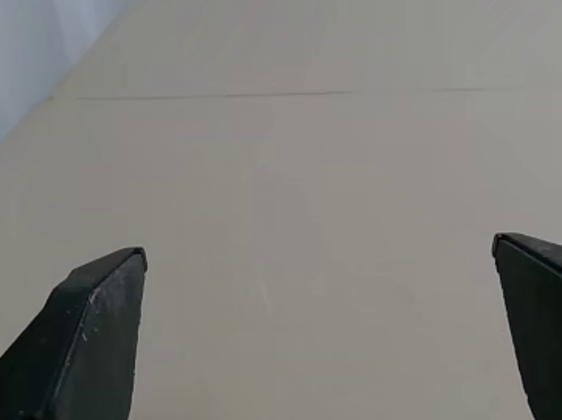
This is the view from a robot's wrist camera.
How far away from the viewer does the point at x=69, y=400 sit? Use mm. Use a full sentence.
The depth of the point at x=69, y=400 is 81 mm.
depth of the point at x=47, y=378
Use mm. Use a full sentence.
Along the camera's viewing axis, the point at x=47, y=378 is 79 mm out.
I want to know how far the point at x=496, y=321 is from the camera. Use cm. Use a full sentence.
Looking through the camera, the point at x=496, y=321 is about 27.8 cm away.
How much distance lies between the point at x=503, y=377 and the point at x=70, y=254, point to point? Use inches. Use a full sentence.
The real-world distance between the point at x=503, y=377 and the point at x=70, y=254 is approximately 9.2 in.
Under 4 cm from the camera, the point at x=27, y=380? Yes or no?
No.
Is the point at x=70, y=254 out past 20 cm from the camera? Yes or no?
Yes.
